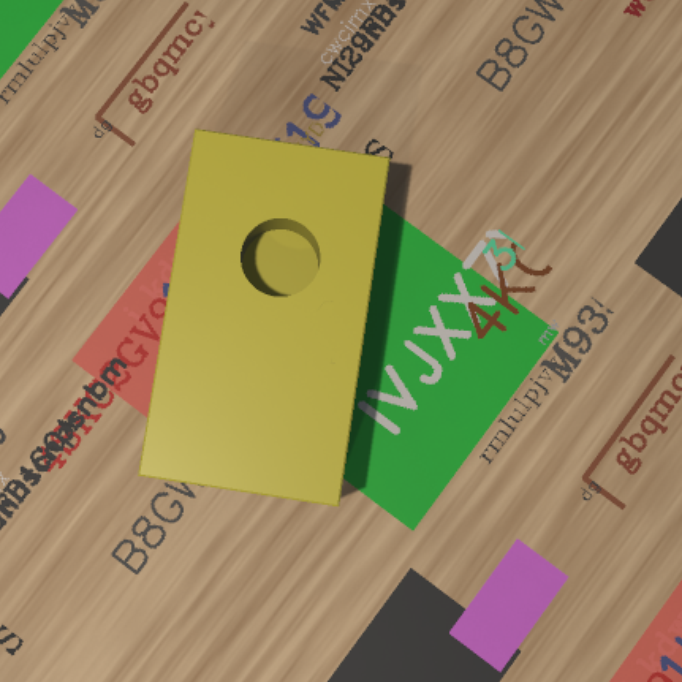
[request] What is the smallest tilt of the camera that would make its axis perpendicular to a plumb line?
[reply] 82°
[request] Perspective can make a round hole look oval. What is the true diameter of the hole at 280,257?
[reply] 2.1 centimeters
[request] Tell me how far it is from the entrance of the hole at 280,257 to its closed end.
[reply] 1.3 centimeters
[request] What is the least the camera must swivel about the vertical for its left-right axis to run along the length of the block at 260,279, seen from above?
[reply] 82°
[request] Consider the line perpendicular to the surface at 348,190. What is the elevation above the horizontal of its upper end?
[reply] 90°
